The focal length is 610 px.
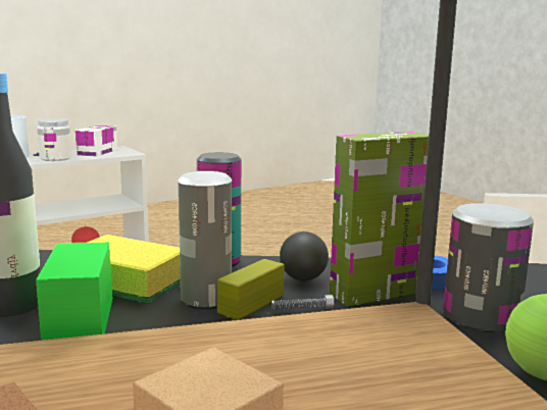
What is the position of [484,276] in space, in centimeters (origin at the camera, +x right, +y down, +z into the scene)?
(19.5, 6.7, 56.1)

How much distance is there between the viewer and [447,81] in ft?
1.797

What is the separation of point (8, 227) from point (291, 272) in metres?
0.294

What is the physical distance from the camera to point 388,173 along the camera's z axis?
608 mm

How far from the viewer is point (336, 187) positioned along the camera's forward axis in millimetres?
625

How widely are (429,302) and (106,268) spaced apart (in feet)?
1.047

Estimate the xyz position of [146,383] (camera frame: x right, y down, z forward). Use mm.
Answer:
(-87, 122, 415)

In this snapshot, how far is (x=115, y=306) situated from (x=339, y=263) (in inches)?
9.21

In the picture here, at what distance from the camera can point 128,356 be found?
0.493m

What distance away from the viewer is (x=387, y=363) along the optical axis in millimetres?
489

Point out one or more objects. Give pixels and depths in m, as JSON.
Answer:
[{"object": "block", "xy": [250, 289], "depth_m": 0.599}, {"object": "bolt", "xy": [305, 304], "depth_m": 0.611}, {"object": "box", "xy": [377, 215], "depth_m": 0.615}, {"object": "can", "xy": [204, 236], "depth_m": 0.591}]

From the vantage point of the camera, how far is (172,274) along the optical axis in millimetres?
659

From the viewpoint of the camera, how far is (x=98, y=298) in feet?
1.746

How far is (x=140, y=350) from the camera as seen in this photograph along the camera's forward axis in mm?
503

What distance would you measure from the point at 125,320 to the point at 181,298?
0.210 feet
